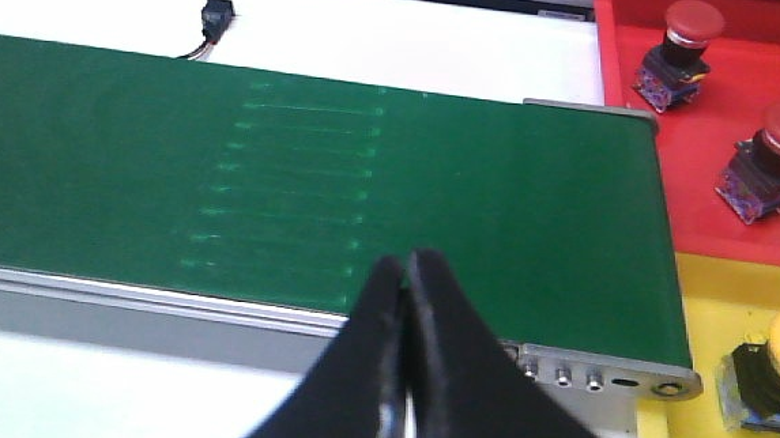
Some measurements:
The red plastic tray located at 779,46 has a depth from the camera of twenty-one inches.
